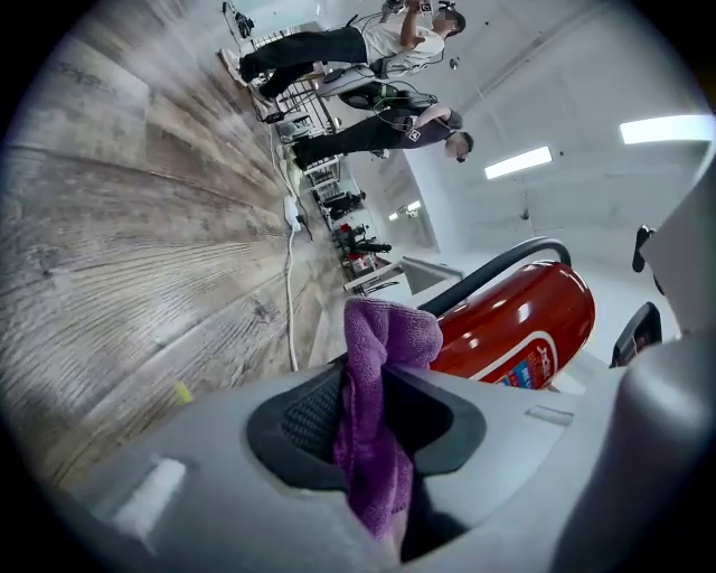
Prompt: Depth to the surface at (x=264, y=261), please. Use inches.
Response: The surface at (x=264, y=261) has a depth from the camera of 13.7 inches.

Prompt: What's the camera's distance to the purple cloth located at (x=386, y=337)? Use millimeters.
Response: The camera is separated from the purple cloth located at (x=386, y=337) by 98 millimeters.

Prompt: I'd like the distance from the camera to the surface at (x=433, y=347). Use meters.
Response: The distance from the camera to the surface at (x=433, y=347) is 0.098 meters.

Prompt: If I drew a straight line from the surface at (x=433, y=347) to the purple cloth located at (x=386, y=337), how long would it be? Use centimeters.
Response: The 3D distance between the surface at (x=433, y=347) and the purple cloth located at (x=386, y=337) comes to 3.1 centimeters.

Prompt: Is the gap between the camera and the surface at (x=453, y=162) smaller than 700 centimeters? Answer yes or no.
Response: yes

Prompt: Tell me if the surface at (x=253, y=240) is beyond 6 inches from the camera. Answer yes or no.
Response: yes

